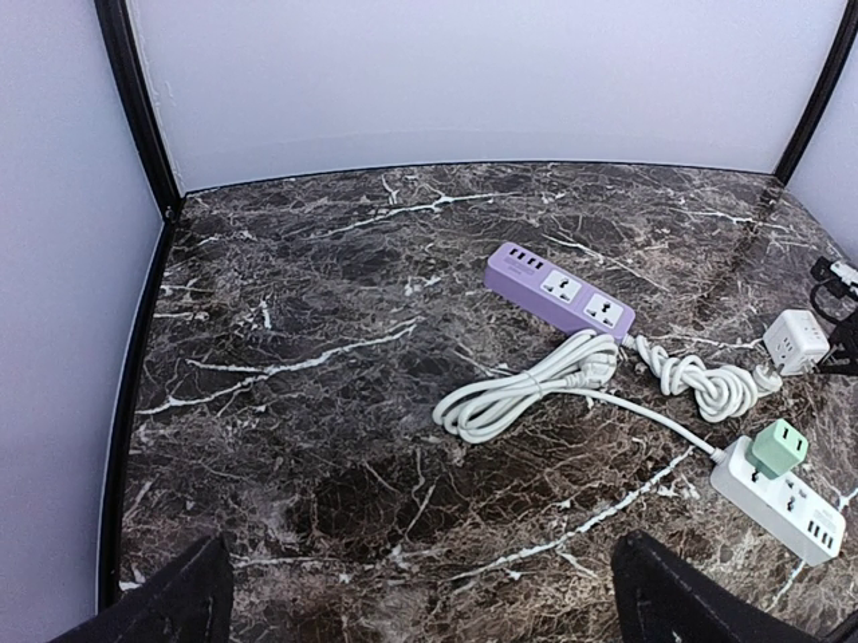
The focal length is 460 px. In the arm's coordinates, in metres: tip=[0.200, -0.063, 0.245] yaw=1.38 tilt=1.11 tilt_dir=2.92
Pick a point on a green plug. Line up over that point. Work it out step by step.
Green plug: pixel (779, 448)
Spot straight below the gripper: (408, 618)
Gap right in the picture ≈ 0.302 m
Gap up in the picture ≈ 0.087 m
Picture right, in the arm's axes = (cos(yaw), sin(yaw)) = (cos(1.38), sin(1.38)) = (0.190, 0.982)
Picture up, in the arm's axes = (-sin(yaw), cos(yaw)) = (-0.982, 0.190)
Move = gap right · picture right + gap up · picture up = 0.302 · (0.190, 0.982) + 0.087 · (-0.982, 0.190) = (-0.028, 0.313) m
Goal = tip + move = (0.200, -0.063) + (-0.028, 0.313) = (0.172, 0.250) m
Length of the move = √((-0.028)² + 0.313²) = 0.314 m
Lined up before the move (within 0.02 m)? 0.314 ≥ 0.02, so no
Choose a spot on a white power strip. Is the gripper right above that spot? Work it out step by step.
White power strip: pixel (784, 505)
Spot straight below the gripper: (408, 618)
Gap right in the picture ≈ 0.330 m
Gap up in the picture ≈ 0.045 m
Picture right, in the arm's axes = (cos(yaw), sin(yaw)) = (cos(1.38), sin(1.38)) = (0.190, 0.982)
Picture up, in the arm's axes = (-sin(yaw), cos(yaw)) = (-0.982, 0.190)
Move = gap right · picture right + gap up · picture up = 0.330 · (0.190, 0.982) + 0.045 · (-0.982, 0.190) = (0.019, 0.333) m
Goal = tip + move = (0.200, -0.063) + (0.019, 0.333) = (0.219, 0.270) m
Length of the move = √(0.019² + 0.333²) = 0.334 m
Lined up (within 0.02 m)? 0.334 ≥ 0.02, so no
